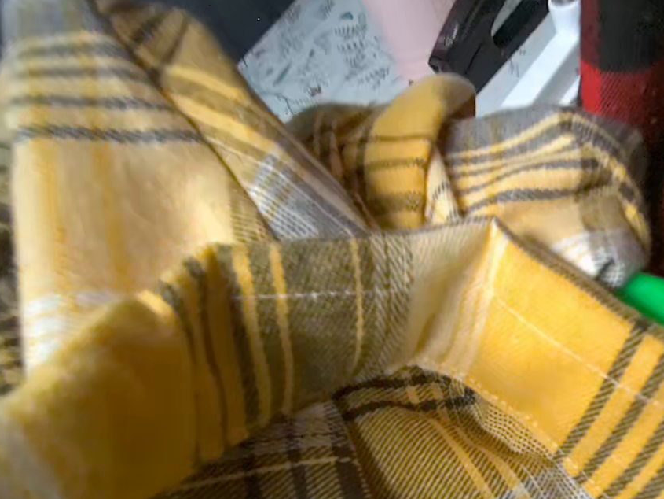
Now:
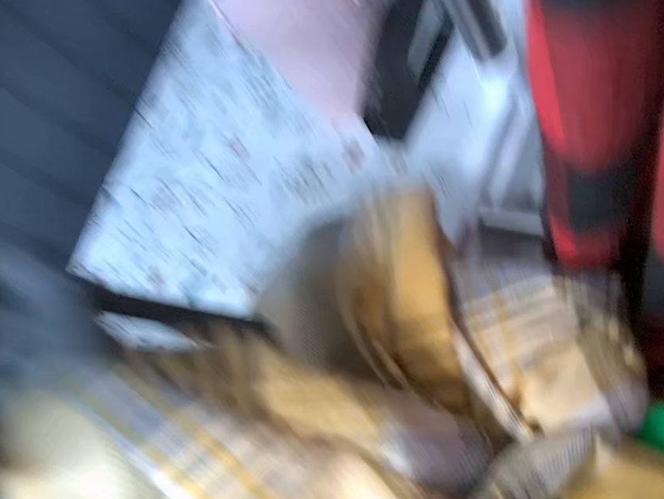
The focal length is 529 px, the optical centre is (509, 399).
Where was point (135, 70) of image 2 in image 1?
[252, 25]
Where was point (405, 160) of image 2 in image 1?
hidden
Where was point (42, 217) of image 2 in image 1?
hidden
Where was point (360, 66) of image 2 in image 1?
[442, 11]
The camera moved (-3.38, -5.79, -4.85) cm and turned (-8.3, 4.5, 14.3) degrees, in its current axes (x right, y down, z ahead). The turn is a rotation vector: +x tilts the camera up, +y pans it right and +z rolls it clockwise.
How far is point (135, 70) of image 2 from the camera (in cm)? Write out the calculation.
Same point in image 1: (252, 25)
Lens distortion: small, but non-square pixels can throw off triangulation
Depth by eye ≈ 55.6 cm
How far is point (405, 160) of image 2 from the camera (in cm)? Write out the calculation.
Same point in image 1: hidden, so can't triangulate
Depth by eye ≈ 38.9 cm
